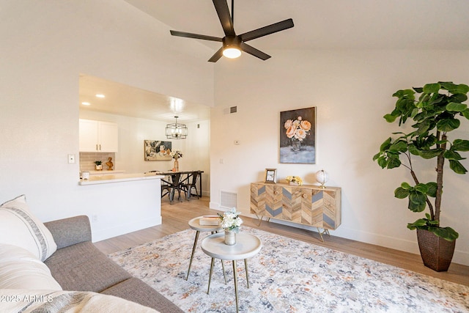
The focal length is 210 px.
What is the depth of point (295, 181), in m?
3.674
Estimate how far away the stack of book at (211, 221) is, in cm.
218.6
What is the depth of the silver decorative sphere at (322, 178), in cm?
341.2
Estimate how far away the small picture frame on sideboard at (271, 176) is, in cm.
397.9
